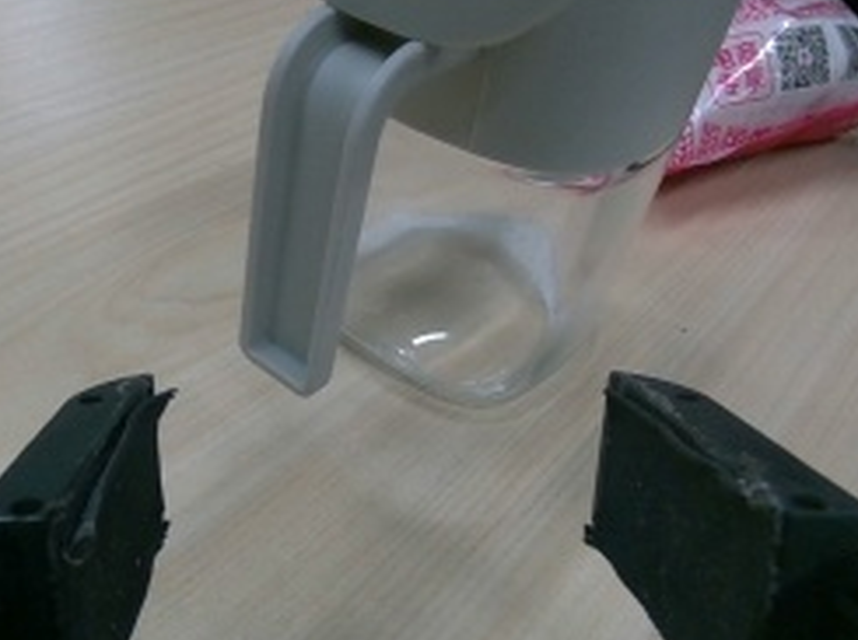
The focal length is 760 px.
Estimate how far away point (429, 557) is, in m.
0.160
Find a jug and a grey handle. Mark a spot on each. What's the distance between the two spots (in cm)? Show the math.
Jug: at (499, 68), depth ≈ 13.3 cm
Grey handle: at (344, 68), depth ≈ 12.5 cm
Gap in the image plane ≈ 2.7 cm
Depth gap = 13.3 − 12.5 = 0.8 cm
Total distance = √(gap in the image plane² + depth gap²) = √(2.7² + 0.8²) = 2.8 cm
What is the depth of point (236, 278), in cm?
22.2
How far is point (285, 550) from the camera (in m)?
0.158
